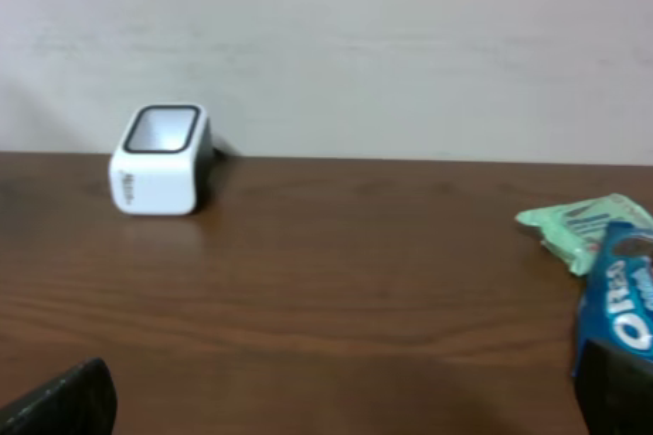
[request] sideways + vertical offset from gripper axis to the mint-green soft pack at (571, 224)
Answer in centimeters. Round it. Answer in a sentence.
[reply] In the end effector's frame, pointing the fingers straight at the mint-green soft pack at (571, 224) calls for a shift of 21 cm to the right and 10 cm down.
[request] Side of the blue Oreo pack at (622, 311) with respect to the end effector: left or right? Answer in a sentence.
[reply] To grasp the blue Oreo pack at (622, 311), the jaws have to slide right.
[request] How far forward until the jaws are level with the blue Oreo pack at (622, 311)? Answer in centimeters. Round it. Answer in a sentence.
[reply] The approach depth from the fingertips to the blue Oreo pack at (622, 311) is about 19 cm.
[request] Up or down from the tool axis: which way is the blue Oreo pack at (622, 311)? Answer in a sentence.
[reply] In the tool frame, the vertical direction toward the blue Oreo pack at (622, 311) is down.
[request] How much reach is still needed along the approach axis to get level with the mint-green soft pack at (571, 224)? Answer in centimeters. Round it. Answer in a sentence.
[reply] In the pointing direction, the distance still to close between the jaws and the mint-green soft pack at (571, 224) is 31 cm.
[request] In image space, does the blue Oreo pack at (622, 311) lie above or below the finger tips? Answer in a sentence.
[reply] In the photo, the blue Oreo pack at (622, 311) is above the finger tips.
